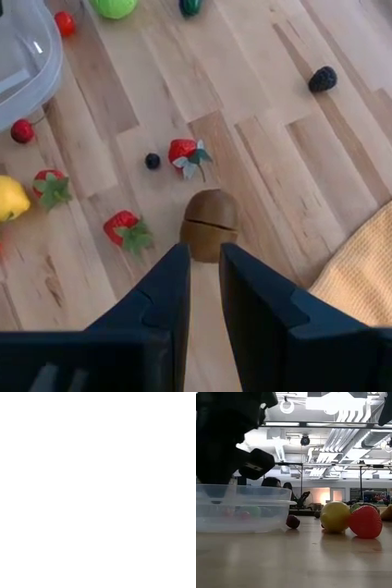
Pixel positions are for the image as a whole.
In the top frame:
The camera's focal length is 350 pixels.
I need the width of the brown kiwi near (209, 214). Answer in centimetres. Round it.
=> Approximately 5 centimetres
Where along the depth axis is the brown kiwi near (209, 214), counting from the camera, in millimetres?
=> Approximately 299 millimetres
